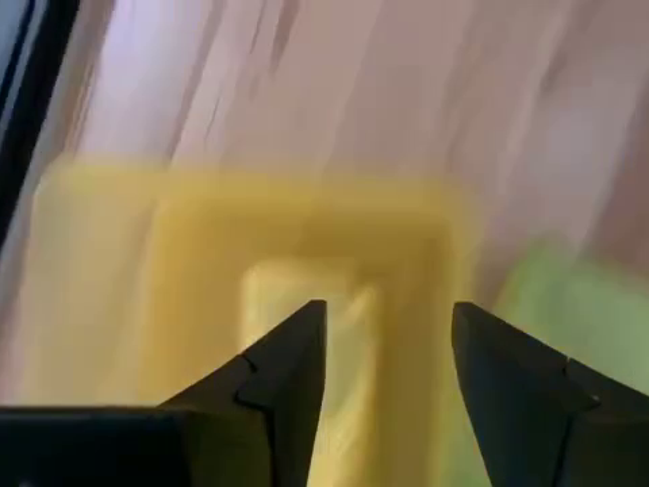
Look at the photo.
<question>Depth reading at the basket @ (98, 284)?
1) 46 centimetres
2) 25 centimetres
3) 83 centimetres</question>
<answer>2)</answer>
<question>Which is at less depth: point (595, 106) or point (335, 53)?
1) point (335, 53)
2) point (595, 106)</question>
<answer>2)</answer>
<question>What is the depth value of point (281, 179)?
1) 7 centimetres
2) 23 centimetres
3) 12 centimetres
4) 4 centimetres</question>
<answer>2)</answer>
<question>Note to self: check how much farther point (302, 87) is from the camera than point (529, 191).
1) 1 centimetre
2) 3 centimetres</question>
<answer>2)</answer>
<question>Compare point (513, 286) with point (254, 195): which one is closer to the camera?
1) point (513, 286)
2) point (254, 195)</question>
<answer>1)</answer>
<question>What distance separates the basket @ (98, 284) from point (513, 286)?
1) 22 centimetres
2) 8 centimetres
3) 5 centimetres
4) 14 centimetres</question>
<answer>1)</answer>
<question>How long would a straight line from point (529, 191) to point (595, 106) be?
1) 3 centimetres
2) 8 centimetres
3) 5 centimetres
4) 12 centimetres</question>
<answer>3)</answer>
